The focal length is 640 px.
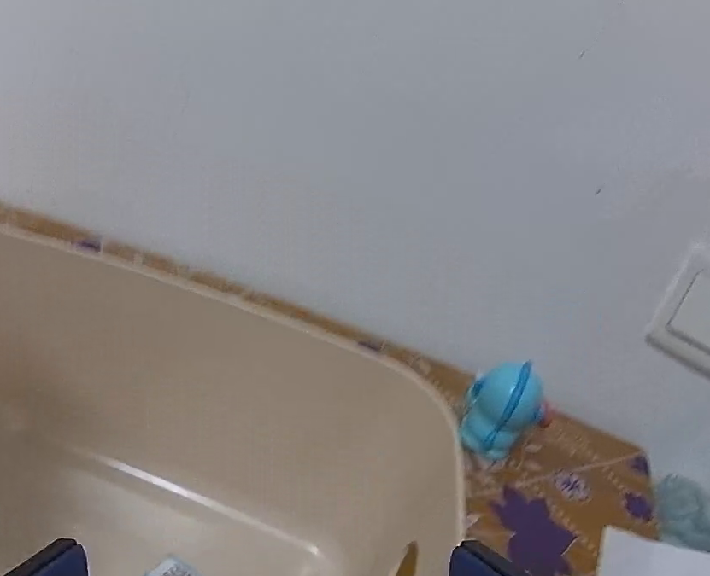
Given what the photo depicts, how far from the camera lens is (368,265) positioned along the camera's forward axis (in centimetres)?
50.5

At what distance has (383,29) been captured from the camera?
0.428 m

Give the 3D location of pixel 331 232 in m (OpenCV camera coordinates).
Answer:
(-0.018, -0.044, 0.499)

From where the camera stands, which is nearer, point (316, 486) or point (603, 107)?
point (316, 486)

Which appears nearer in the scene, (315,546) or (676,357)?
(315,546)

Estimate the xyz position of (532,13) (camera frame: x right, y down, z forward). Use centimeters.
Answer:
(12.5, -19.3, 40.3)

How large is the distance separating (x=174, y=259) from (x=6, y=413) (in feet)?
0.795

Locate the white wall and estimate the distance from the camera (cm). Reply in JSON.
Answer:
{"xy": [368, 57], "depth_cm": 43.8}

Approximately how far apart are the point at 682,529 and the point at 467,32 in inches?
17.48

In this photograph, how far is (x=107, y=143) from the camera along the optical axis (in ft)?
1.647

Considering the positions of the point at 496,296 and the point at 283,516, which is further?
the point at 496,296

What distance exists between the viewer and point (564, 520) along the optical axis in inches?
15.56

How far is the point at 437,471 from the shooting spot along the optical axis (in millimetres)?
239

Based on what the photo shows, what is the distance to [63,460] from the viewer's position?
1.004ft

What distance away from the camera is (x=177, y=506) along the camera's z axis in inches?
11.96

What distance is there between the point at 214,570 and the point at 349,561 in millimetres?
66

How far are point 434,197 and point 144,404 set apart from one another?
0.877ft

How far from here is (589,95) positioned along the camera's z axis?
0.417 meters
